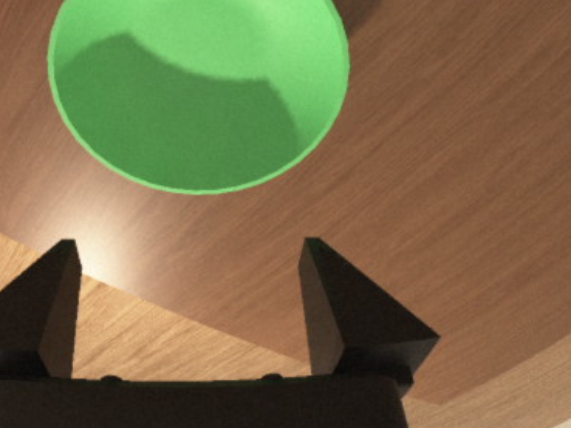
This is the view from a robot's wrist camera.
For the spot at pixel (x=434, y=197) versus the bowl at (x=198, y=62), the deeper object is the spot at pixel (x=434, y=197).
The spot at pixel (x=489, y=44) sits 10 inches from the camera.
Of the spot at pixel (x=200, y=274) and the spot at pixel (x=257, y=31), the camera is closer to the spot at pixel (x=257, y=31).
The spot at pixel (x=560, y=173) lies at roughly 13 inches from the camera.
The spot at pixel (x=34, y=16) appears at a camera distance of 8 inches.
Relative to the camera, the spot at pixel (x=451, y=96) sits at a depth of 11 inches.
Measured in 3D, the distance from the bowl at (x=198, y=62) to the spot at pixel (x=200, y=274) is 7 inches.
